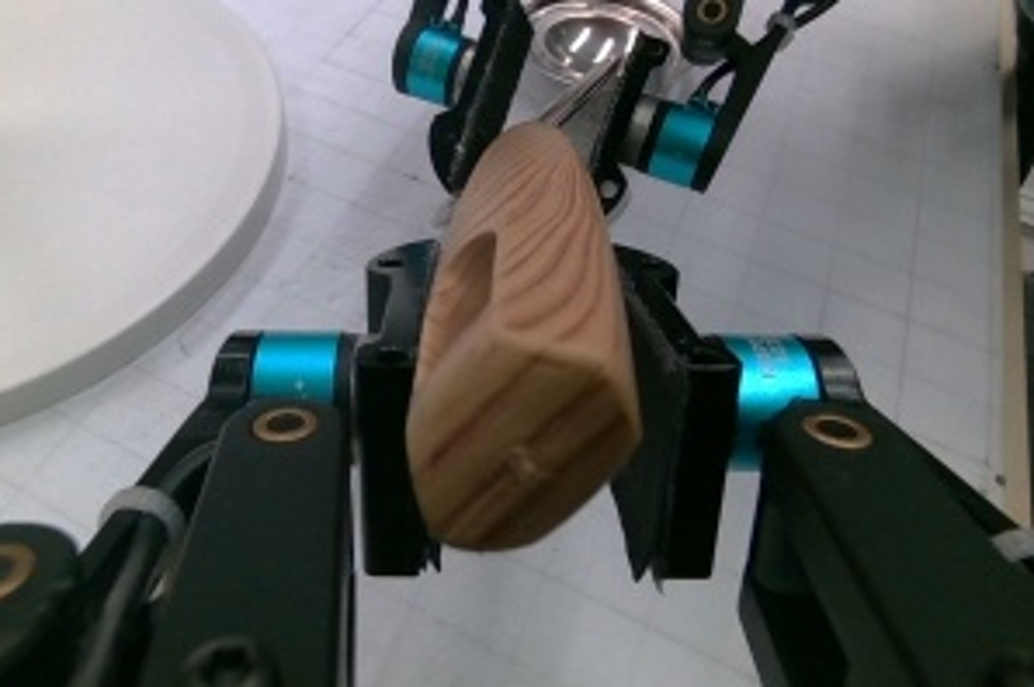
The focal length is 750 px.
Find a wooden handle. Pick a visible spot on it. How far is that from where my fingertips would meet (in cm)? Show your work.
Where the fingertips would meet: pixel (509, 312), depth ≈ 11.2 cm
Wooden handle: pixel (525, 404), depth ≈ 6.2 cm
Forward = object depth − fingertip depth = 6.2 − 11.2 = -5.0 cm
Right of the fingertips ≈ -0.3 cm
Down from the fingertips ≈ 0.5 cm
Distance = √(forward² + right² + down²) = √((-5.0)² + (-0.3)² + 0.5²) = 5.0 cm
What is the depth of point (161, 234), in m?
0.214
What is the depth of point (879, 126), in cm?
28.0
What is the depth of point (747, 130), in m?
0.274
